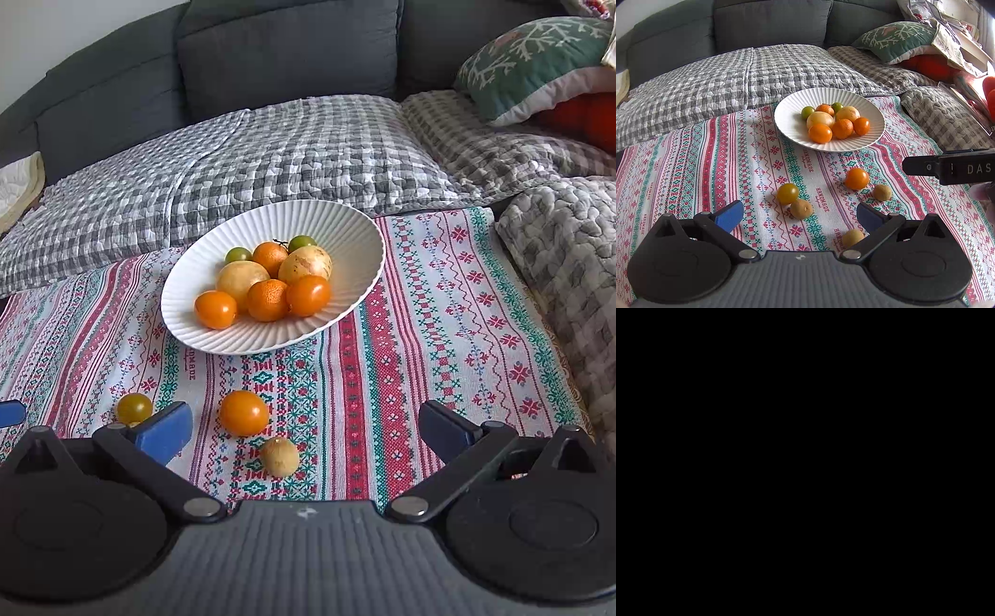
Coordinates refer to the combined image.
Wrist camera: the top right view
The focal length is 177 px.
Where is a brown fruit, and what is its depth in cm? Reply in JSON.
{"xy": [801, 208], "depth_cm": 21.9}
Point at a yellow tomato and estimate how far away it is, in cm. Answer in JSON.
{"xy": [788, 193], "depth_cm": 23.4}
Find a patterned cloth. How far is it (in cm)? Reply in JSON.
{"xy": [686, 166], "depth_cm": 28.8}
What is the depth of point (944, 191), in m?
0.236
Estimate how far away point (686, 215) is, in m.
0.223
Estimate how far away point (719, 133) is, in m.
0.345
